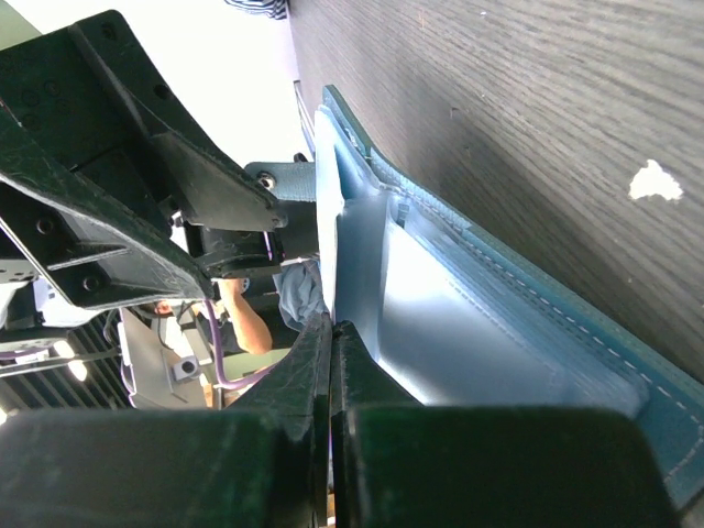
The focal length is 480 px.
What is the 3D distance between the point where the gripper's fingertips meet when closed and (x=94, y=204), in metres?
0.10

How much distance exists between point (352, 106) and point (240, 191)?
140 millimetres

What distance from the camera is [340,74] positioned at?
0.33 metres

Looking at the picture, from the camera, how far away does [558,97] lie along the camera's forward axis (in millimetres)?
93

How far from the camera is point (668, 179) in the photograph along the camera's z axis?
0.235 feet

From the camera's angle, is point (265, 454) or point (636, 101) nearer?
point (265, 454)

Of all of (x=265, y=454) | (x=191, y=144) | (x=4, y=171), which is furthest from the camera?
(x=191, y=144)

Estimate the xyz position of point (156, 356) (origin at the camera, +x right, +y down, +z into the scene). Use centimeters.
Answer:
(-37.8, 18.0, 90.8)

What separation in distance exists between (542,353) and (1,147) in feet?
0.61

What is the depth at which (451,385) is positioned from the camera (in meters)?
0.10

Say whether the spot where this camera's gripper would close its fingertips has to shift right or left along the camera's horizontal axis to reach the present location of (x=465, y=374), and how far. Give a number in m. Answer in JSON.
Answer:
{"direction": "right", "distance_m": 0.030}

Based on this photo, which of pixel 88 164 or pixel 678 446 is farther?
pixel 88 164

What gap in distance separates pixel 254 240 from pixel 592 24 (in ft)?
1.30

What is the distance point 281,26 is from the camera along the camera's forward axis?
0.64 meters

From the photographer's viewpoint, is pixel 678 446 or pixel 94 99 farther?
pixel 94 99

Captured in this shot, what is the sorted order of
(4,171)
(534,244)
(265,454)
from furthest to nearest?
(4,171)
(534,244)
(265,454)

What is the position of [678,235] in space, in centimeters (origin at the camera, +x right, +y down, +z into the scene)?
(4.9, -0.4, 7.2)

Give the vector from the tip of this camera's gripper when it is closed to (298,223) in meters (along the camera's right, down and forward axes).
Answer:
(-0.046, -0.059, 0.319)

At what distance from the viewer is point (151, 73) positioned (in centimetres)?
20.6

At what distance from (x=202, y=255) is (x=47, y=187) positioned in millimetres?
287

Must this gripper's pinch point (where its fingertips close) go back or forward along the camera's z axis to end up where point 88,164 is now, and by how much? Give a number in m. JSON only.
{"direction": "forward", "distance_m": 0.056}

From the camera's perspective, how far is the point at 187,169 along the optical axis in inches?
8.16

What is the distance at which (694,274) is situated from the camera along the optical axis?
2.78 inches

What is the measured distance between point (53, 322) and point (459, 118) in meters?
0.52

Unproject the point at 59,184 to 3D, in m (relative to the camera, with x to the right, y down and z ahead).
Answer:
(-0.104, -0.028, 0.166)

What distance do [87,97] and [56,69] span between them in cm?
1.5

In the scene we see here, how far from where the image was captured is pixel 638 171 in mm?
77
